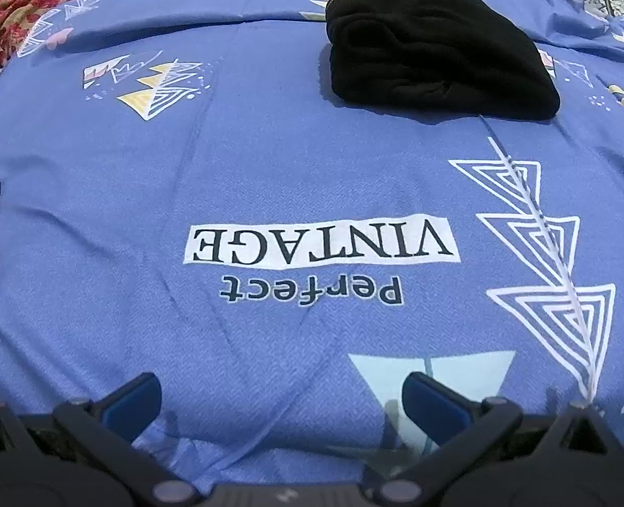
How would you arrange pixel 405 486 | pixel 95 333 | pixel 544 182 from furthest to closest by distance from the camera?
1. pixel 544 182
2. pixel 95 333
3. pixel 405 486

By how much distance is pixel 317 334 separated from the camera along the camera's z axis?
19.0 cm

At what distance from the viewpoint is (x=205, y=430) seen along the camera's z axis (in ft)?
0.55

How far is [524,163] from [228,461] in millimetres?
297

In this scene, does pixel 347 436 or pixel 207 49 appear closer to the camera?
pixel 347 436

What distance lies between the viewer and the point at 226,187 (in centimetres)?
26.6

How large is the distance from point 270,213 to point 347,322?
3.67 inches

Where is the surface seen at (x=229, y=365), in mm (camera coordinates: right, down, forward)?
(-40, 54, 178)

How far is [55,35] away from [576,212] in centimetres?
82.1

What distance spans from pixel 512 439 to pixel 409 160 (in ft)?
0.76

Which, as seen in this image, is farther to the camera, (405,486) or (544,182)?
(544,182)

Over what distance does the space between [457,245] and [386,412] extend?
0.11 metres

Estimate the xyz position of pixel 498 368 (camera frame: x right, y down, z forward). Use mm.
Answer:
(96, 56, 173)

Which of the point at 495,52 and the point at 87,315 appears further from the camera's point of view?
the point at 495,52

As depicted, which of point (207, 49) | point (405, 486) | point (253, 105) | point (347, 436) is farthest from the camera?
point (207, 49)

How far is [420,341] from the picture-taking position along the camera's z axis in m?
0.19

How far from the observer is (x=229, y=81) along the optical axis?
1.196 ft

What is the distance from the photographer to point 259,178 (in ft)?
0.89

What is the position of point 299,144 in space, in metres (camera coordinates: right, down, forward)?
(-0.009, -0.085, 0.292)

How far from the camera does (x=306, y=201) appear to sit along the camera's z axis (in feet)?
0.83

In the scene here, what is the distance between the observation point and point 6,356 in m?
0.18

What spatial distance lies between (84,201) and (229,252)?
0.14m

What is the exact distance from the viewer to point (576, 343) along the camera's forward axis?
17.9 centimetres
